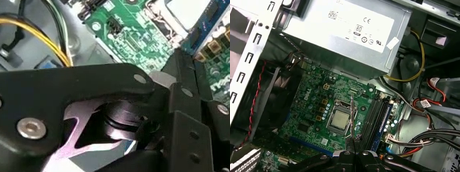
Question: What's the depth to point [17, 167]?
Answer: Roughly 7.2 centimetres.

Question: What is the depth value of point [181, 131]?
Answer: Roughly 8.9 centimetres.

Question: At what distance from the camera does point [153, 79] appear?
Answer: Roughly 13.2 centimetres.

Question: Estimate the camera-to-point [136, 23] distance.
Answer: Roughly 29.6 centimetres.

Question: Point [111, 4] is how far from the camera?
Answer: Roughly 29.0 centimetres.

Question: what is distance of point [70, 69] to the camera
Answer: Roughly 10.3 centimetres.

